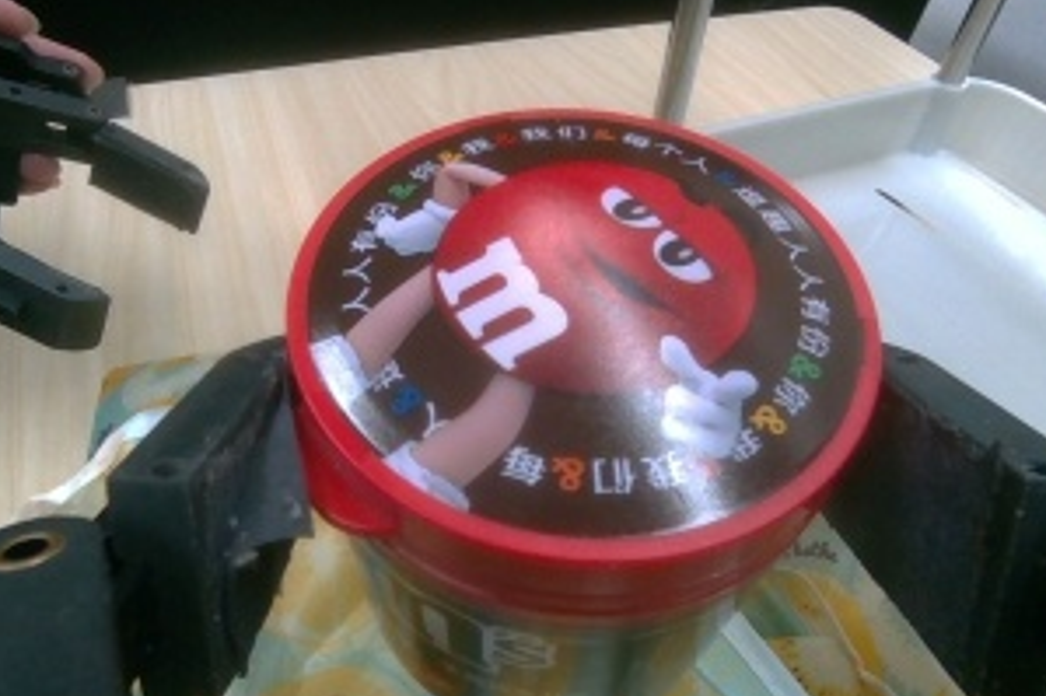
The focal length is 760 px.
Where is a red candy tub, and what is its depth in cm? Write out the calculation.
Position in the image: (585, 354)
Edges: (331, 209), (763, 564)
Size in the image = √((763 - 331)² + (564 - 209)²) = 559 px
True size ≈ 6.3 cm
Distance from the camera = focal length · true size / size in the image = 760 · 6.3 / 559 = 8.6 cm
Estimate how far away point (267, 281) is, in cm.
34.7
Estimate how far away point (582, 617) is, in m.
0.07
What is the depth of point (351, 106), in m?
0.46
